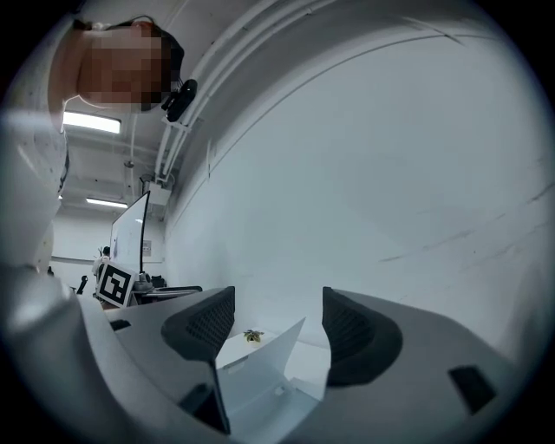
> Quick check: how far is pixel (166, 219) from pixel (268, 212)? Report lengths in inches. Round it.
roughly 184 in
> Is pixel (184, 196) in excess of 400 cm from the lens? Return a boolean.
false
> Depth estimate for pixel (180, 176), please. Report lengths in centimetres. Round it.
roughly 240 cm
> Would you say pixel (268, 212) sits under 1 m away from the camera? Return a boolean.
true
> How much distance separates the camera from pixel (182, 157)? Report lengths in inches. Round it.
roughly 90 in
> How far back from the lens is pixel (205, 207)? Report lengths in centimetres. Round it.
roughly 127 cm
